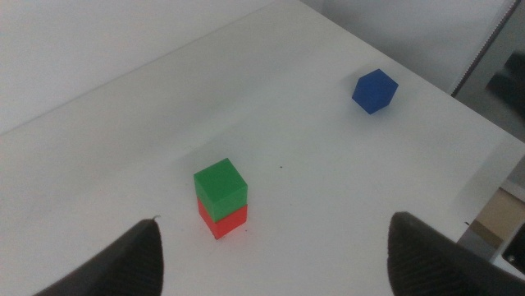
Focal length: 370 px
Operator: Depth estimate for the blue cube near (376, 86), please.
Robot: Around 64 centimetres
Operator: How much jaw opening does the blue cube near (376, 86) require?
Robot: Around 7 centimetres
